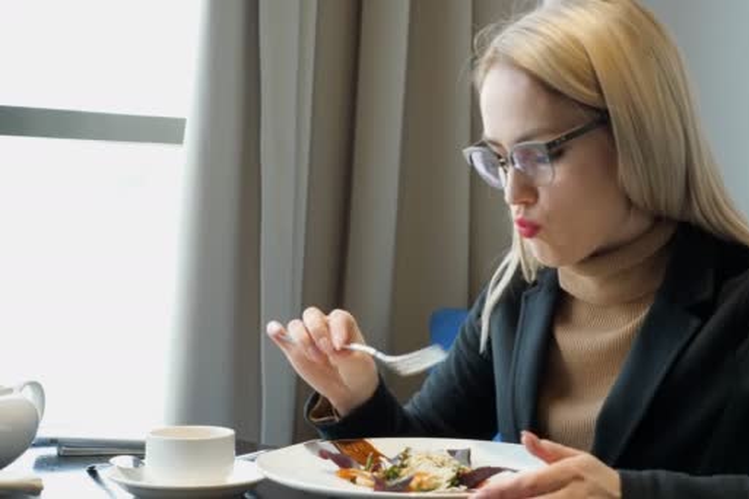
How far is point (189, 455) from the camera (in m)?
1.007
